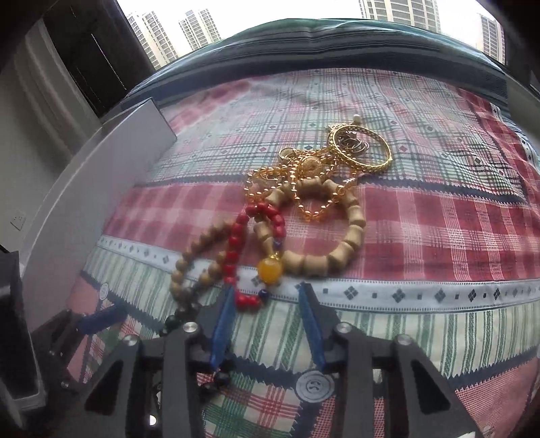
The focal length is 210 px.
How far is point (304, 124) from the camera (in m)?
0.231
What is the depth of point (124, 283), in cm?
18.0
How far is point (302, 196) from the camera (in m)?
0.165
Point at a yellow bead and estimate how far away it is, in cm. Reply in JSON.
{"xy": [269, 268], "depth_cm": 13.0}
